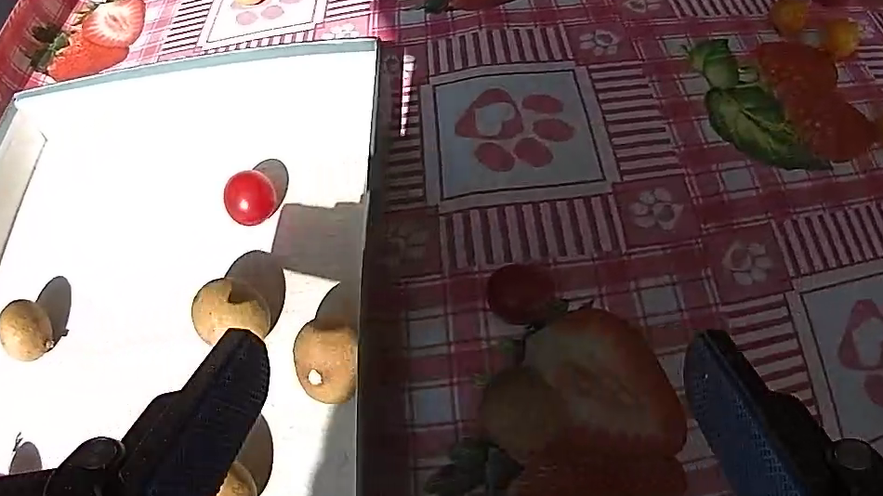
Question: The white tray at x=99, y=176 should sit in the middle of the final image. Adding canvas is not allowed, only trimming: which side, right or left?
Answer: Right

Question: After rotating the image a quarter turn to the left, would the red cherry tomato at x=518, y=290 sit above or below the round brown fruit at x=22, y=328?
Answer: Above

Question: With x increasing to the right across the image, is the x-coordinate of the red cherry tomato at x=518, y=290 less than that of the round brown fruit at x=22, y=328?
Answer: No

